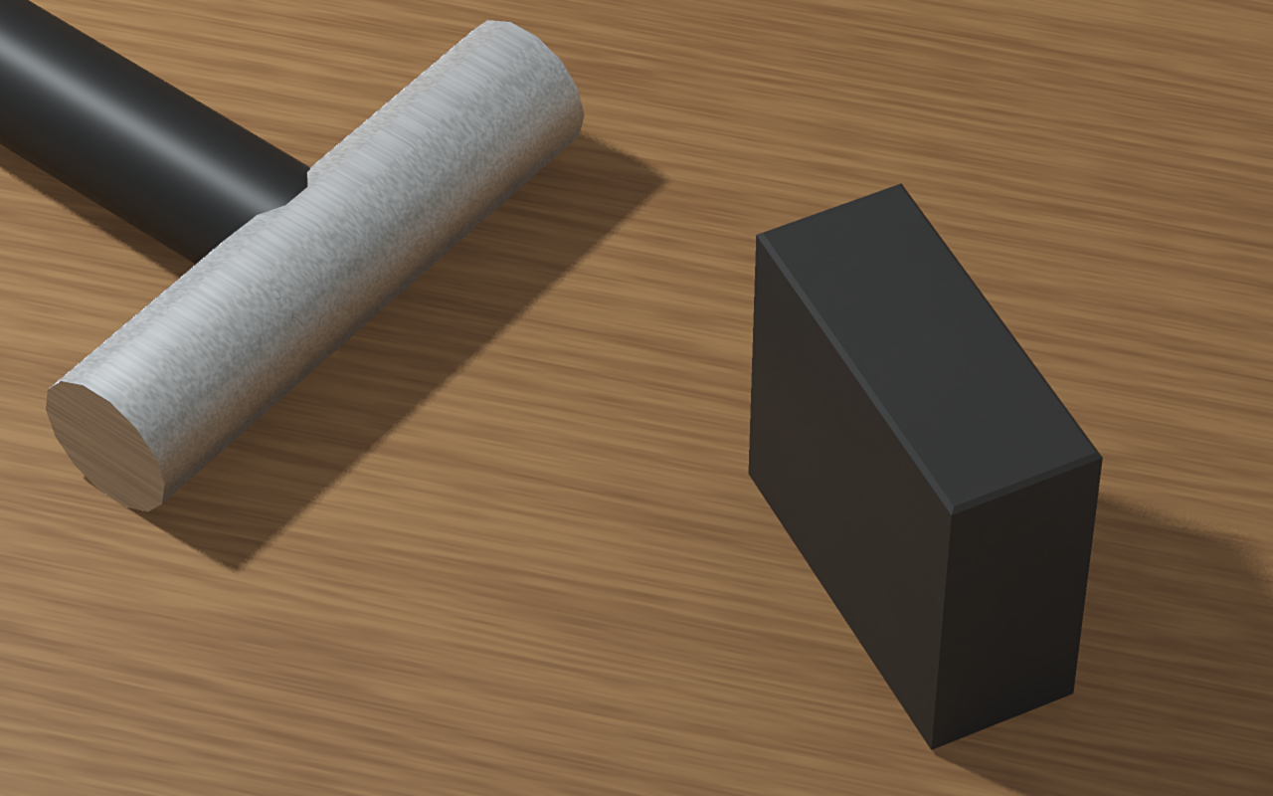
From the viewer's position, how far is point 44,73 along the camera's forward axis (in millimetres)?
777

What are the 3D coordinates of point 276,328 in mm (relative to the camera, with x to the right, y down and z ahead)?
(-60, -12, 741)

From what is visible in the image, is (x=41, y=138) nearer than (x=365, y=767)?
No

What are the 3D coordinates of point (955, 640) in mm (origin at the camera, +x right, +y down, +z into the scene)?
(50, 38, 690)

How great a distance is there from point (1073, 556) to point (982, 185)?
0.403 ft

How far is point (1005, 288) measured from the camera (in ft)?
2.550

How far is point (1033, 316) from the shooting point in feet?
2.535

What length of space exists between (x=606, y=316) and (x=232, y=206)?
2.68 inches

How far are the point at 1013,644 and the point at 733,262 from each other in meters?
0.112

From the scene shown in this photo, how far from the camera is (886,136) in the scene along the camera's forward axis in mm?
802

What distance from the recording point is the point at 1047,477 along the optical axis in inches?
26.38

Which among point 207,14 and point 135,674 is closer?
point 135,674

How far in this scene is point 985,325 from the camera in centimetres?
69.0

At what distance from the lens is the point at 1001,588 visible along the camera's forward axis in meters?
0.685

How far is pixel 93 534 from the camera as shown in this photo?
2.426 feet

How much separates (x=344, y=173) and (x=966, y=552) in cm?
14.5

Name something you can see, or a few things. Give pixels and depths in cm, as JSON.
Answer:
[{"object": "box", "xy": [920, 464], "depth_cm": 67.1}]

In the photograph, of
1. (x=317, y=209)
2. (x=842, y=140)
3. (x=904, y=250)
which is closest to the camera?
(x=904, y=250)
